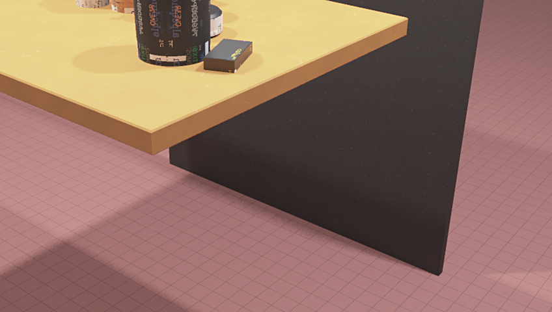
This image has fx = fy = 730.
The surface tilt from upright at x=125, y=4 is 2°.
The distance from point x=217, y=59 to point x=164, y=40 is 7.2 cm.
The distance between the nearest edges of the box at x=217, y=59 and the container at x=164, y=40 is 0.9 cm.
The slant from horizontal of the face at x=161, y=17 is 89°.
